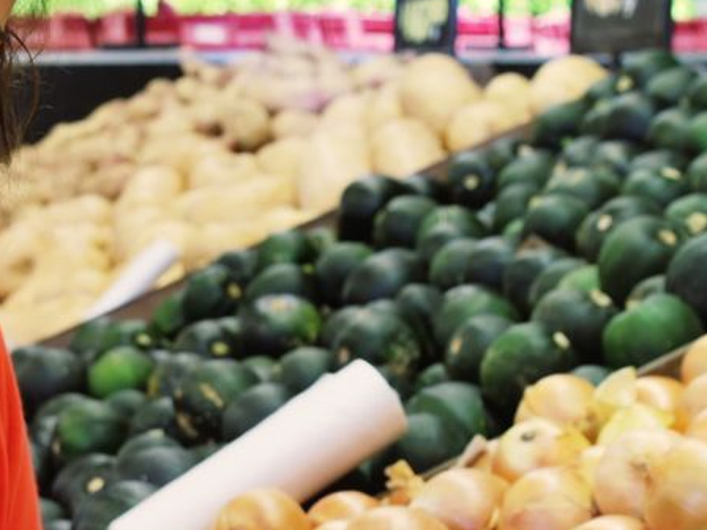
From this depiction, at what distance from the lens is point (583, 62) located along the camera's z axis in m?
5.50

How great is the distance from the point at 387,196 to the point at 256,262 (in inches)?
17.9

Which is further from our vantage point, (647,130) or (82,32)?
(82,32)

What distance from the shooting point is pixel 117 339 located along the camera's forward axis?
3.93m

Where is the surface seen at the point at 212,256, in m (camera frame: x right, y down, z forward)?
(-0.42, -0.03, 4.78)

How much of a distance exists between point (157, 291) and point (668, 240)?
1.52 m

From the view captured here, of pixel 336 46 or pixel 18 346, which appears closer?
pixel 18 346

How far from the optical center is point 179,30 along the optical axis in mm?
9540

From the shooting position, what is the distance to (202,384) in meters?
3.27

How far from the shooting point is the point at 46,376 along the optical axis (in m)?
3.71

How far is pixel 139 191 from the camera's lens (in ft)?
19.2

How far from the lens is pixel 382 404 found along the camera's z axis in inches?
111

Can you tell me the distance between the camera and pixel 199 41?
964 cm

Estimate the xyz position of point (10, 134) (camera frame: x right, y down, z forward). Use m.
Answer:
(-0.32, -0.12, 1.51)

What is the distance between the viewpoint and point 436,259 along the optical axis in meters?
3.77

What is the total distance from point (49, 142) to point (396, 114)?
1.88 m

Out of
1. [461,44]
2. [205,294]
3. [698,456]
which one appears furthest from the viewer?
[461,44]

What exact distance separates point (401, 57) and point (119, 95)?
191 centimetres

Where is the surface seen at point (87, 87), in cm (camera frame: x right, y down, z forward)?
(-130, -87, 789)

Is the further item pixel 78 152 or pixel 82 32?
pixel 82 32

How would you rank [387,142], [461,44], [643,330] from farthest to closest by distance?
[461,44] → [387,142] → [643,330]

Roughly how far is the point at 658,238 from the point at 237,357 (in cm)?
97

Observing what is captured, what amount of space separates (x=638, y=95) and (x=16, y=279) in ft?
7.47
